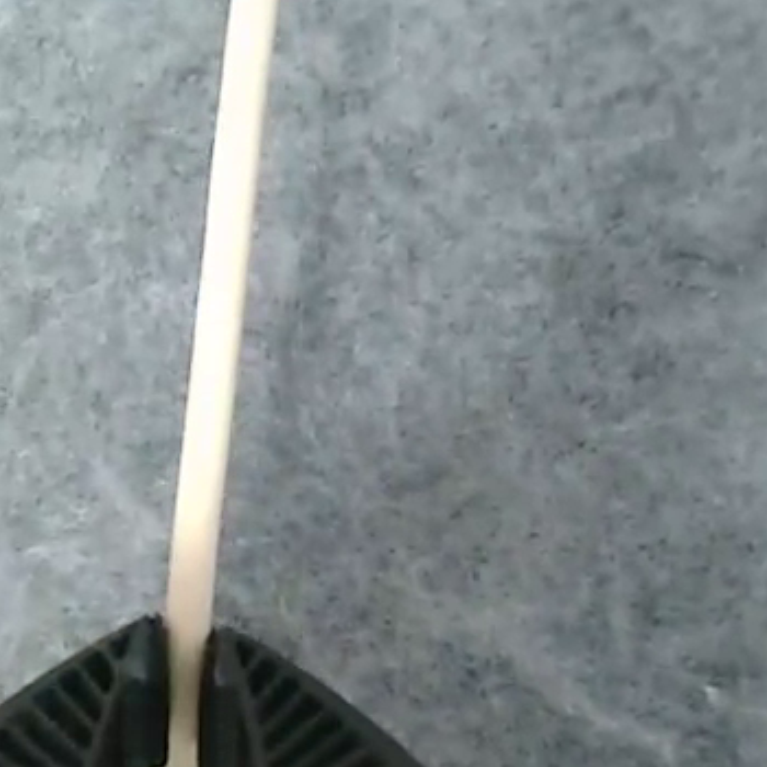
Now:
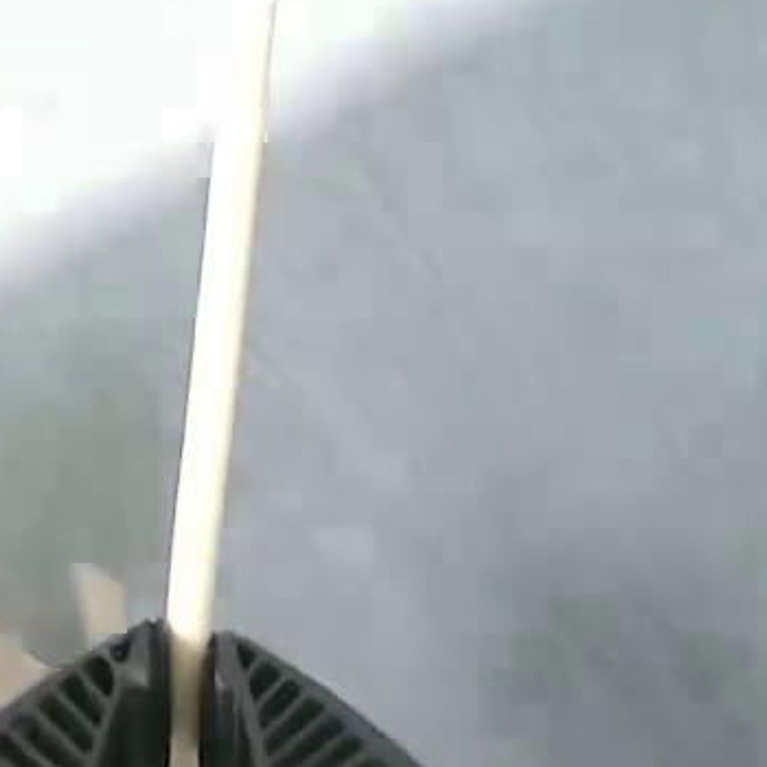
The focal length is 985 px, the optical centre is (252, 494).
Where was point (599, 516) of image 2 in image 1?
[375, 61]
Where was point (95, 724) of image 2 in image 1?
on the gripper
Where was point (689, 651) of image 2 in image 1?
[528, 270]
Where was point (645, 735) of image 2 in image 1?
[470, 416]
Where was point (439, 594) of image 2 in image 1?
[143, 242]
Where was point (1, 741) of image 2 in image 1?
on the gripper
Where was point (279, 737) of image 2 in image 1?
on the gripper
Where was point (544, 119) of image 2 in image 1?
out of view
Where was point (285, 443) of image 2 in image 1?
out of view
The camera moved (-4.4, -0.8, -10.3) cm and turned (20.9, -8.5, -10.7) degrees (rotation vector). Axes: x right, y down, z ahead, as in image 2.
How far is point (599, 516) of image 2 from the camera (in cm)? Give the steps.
Match in image 1: (375, 61)
Lens distortion: small
Without the rotation = (375, 61) rotated by (-20.9, 8.5, 10.7) degrees = (555, 478)
Disparity in x = 555 − 599 = -44 px
Pixels from centre = 555 − 252 = 303 px
Depth = (focal length × move right − pixels from centre × move ahead) ÷ disparity = (985 × (-4.4) − 303 × (-10.3)) ÷ (-44) = (-4334 − (-3120.9)) ÷ (-44) = -1213.1 ÷ (-44) = 27.6 cm
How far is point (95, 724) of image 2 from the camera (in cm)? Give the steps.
Match in image 1: it moves with the camera, so can't triangulate
Estimated depth ≈ 11.6 cm
